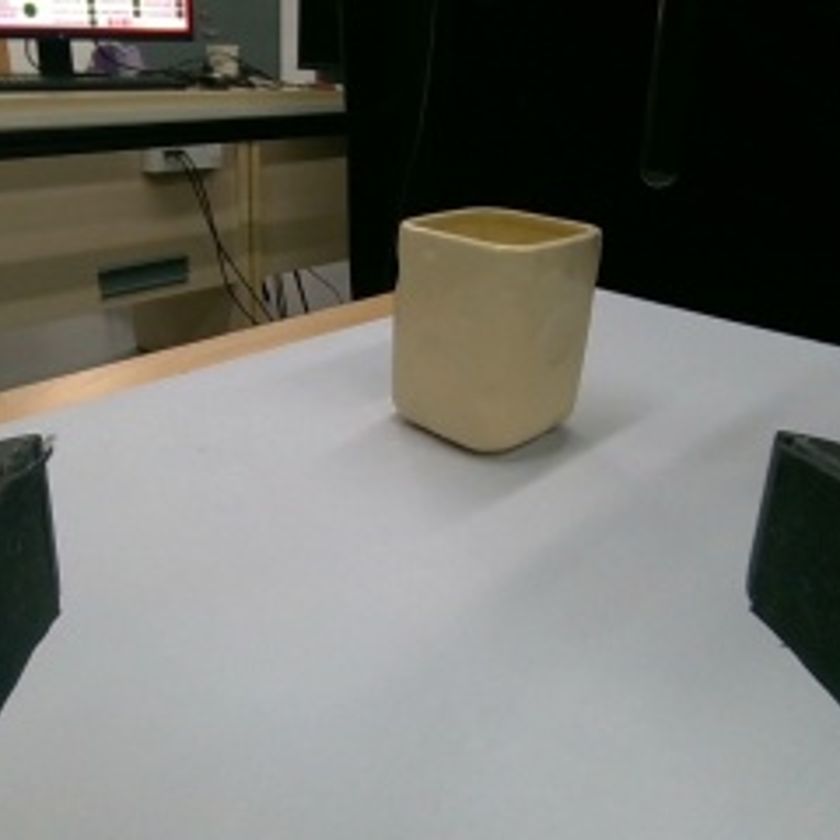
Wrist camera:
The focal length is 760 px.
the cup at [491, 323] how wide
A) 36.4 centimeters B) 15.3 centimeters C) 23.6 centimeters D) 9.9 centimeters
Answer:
D
